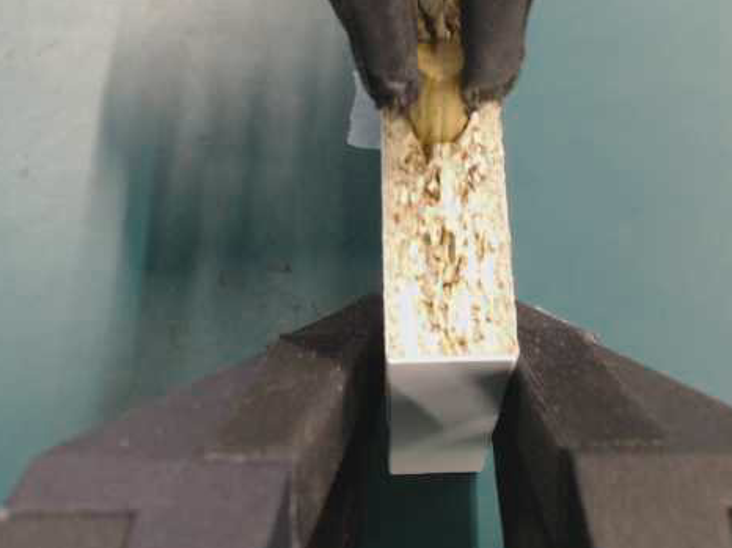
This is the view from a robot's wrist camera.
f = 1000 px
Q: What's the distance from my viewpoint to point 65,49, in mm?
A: Approx. 245 millimeters
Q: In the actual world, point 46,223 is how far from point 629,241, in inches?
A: Approx. 5.1 inches
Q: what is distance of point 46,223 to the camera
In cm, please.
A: Approx. 22.5 centimeters
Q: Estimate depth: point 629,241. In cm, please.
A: Approx. 22.3 centimeters
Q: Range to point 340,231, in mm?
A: Approx. 223 millimeters
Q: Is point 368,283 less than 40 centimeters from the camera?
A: Yes
